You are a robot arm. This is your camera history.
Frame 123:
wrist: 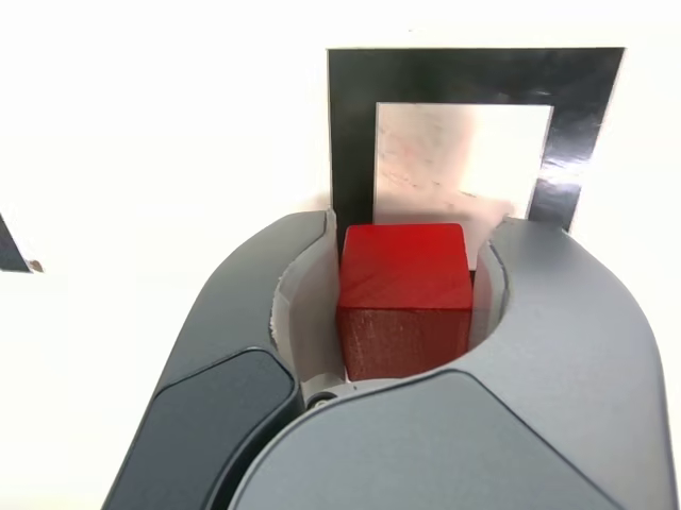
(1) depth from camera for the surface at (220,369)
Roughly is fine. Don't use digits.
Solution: Seven centimetres
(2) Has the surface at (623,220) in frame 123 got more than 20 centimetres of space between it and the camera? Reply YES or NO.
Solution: NO
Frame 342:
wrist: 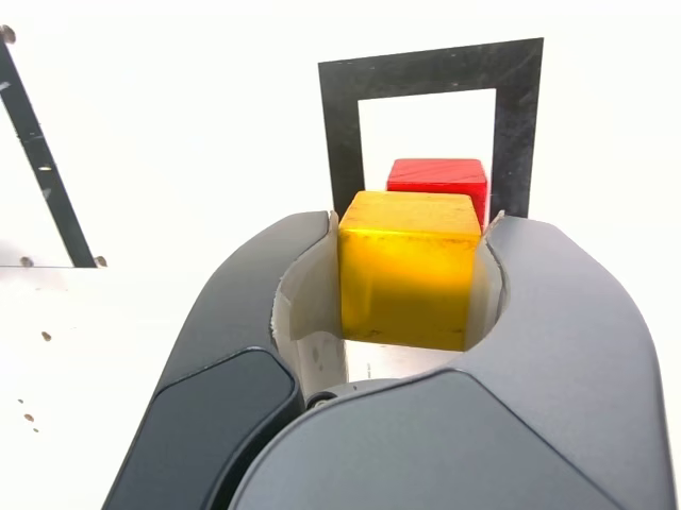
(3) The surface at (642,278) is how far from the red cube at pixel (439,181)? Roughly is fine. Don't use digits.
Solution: Twelve centimetres
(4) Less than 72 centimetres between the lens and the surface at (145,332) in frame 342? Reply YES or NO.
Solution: YES
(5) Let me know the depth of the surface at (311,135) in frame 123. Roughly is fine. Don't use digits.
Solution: Sixteen centimetres
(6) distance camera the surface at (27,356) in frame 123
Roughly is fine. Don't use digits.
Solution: Twenty-six centimetres
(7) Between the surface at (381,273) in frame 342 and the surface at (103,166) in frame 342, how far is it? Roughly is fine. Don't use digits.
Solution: Twenty-one centimetres
